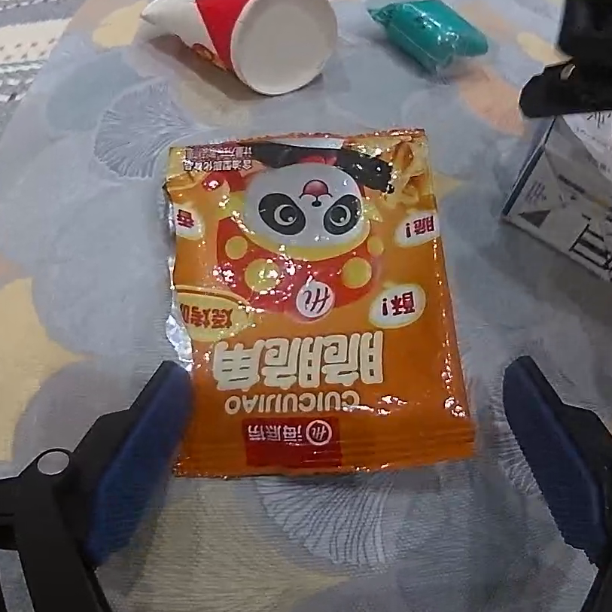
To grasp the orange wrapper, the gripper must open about 2.9 inches.
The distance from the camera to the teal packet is 8.5 inches.
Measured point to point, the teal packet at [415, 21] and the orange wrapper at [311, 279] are 6.3 inches apart.
